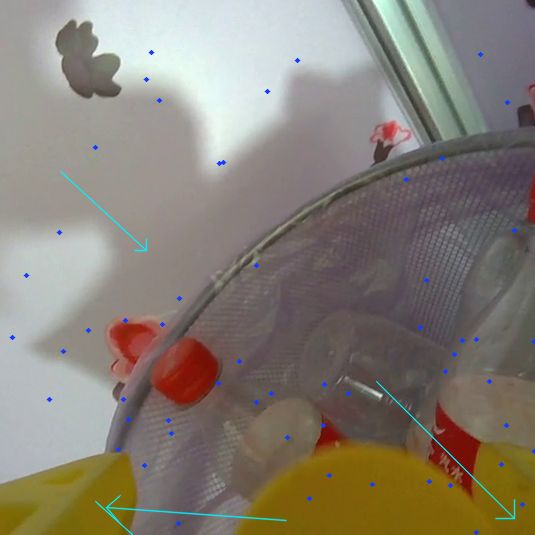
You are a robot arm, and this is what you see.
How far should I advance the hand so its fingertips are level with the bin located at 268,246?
0.189m
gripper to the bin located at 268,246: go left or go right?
Left
